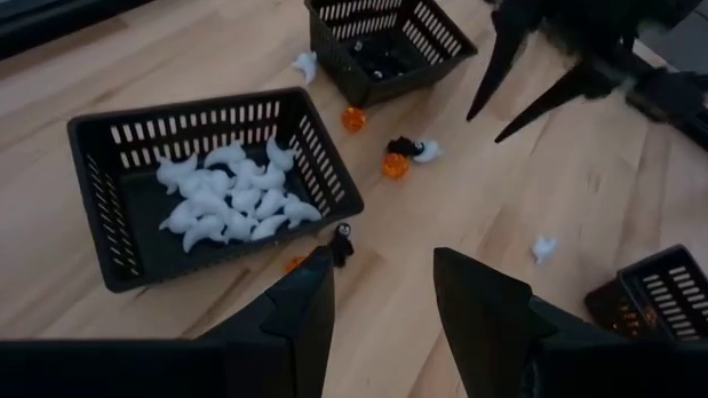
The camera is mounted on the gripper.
Query: please estimate depth for the spot at pixel <329, 289>
(1) 4.5 cm
(2) 3.1 cm
(3) 9.1 cm
(4) 6.4 cm
Result: 3
Query: please estimate depth for the spot at pixel <380, 158>
(1) 35.0 cm
(2) 153.1 cm
(3) 320.2 cm
(4) 73.2 cm
Result: 1
Query: please estimate depth for the spot at pixel <173, 146>
(1) 26.5 cm
(2) 52.7 cm
Result: 1
Query: please estimate depth for the spot at pixel <404, 144>
(1) 35.6 cm
(2) 23.2 cm
Result: 1
Query: please estimate depth for the spot at pixel <595, 269>
(1) 58.2 cm
(2) 37.4 cm
Result: 2
Query: please estimate depth for the spot at pixel <320, 336>
(1) 4.2 cm
(2) 8.2 cm
(3) 16.1 cm
(4) 31.8 cm
Result: 2
